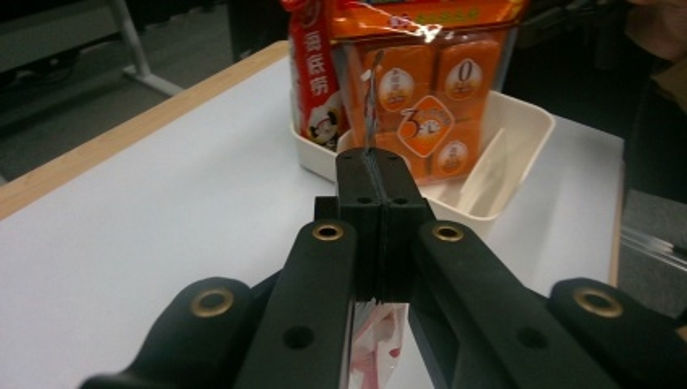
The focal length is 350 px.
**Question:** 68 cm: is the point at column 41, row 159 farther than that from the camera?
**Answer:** yes

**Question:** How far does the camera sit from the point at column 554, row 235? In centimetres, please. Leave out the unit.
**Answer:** 35.1

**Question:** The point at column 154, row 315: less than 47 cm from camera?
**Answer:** yes

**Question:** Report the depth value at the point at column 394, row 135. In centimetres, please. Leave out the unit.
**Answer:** 32.8

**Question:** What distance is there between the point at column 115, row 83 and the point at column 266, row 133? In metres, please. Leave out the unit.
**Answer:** 1.712

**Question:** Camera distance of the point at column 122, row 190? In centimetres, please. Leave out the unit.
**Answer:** 36.5

